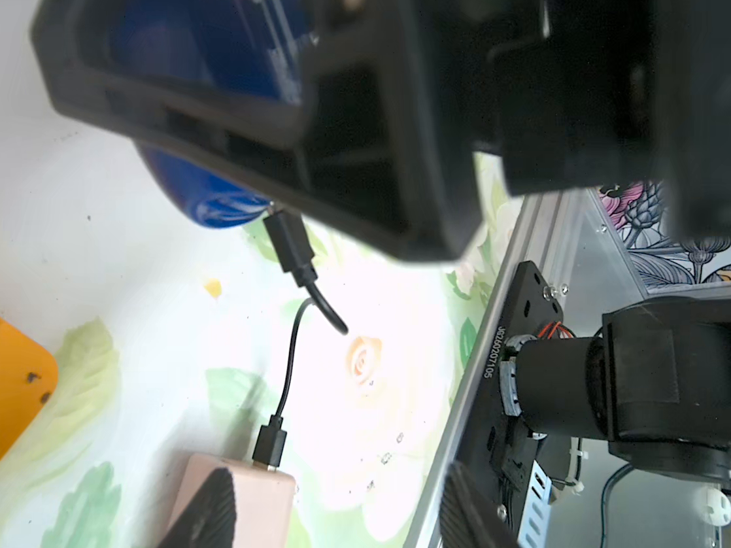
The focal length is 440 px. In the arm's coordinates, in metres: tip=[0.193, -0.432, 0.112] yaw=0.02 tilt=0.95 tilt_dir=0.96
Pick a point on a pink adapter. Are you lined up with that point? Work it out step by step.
Pink adapter: pixel (263, 515)
Spot straight below the gripper: (170, 434)
Offset right in the image ≈ 0.026 m
Offset up in the image ≈ -0.026 m
Image right, in the arm's axes = (cos(yaw), sin(yaw)) = (cos(0.02), sin(0.02)) = (1.000, 0.020)
Image up, in the arm's axes = (-sin(yaw), cos(yaw)) = (-0.020, 1.000)
Move = offset right × image right + offset up × image up = 0.026 × (1.000, 0.020) + (-0.026) × (-0.020, 1.000) = (0.027, -0.025) m
Target = tip + move = (0.193, -0.432) + (0.027, -0.025) = (0.220, -0.457) m
Length of the move = √(0.027² + (-0.025)²) = 0.037 m
Lined up (within 0.02 m)? 0.037 ≥ 0.02, so no
